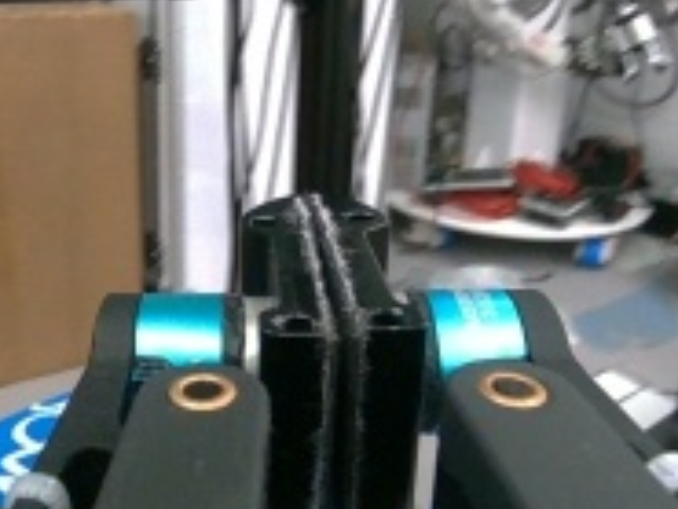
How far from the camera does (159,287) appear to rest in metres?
2.083

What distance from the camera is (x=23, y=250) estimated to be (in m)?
1.806

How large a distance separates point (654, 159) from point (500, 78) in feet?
2.695

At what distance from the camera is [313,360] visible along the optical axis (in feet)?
0.282

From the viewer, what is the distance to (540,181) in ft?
9.615

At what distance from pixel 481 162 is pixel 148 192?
5.073 feet

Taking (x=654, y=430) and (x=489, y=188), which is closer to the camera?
(x=654, y=430)

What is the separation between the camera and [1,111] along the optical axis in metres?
1.667

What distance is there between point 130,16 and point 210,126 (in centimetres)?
32.3

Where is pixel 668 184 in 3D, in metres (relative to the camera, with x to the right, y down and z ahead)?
(1.255, -0.273, 3.279)

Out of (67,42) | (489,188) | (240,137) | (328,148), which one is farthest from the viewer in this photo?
(489,188)

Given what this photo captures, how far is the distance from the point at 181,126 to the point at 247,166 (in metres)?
0.702

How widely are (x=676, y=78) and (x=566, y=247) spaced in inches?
33.68

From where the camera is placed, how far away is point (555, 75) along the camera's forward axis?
3.021 m

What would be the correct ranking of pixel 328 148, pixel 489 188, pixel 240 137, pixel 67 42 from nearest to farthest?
pixel 240 137 < pixel 328 148 < pixel 67 42 < pixel 489 188

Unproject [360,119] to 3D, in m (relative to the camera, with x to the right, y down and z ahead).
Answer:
(0.033, -0.233, 1.380)

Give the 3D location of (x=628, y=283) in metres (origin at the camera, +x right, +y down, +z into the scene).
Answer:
(0.943, 0.094, 2.805)

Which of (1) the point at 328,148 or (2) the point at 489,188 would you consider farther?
(2) the point at 489,188

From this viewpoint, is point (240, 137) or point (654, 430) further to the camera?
point (654, 430)

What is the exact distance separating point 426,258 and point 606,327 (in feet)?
2.122

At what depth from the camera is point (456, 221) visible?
2.890 metres

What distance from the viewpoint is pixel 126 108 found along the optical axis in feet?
6.063

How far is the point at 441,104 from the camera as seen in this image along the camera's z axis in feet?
10.509
